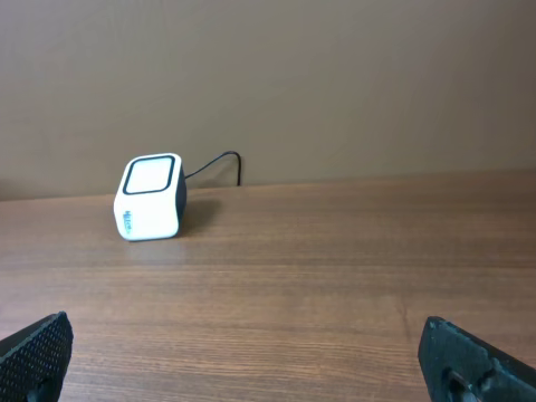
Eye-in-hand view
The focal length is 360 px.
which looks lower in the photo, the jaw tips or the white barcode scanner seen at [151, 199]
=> the jaw tips
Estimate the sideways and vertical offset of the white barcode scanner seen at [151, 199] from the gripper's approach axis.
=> left 0.131 m; down 0.134 m
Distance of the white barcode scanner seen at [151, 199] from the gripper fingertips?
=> 0.422 m
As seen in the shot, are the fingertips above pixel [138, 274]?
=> no
